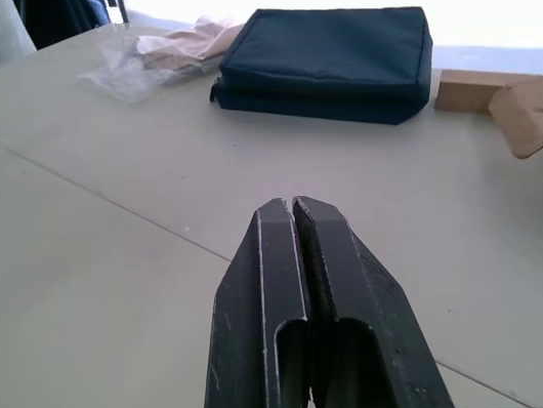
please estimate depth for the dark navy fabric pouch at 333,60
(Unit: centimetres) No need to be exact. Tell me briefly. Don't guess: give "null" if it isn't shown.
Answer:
That's 45 cm.
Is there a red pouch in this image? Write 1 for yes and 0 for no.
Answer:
0
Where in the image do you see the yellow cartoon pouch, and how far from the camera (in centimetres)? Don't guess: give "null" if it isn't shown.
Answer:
null
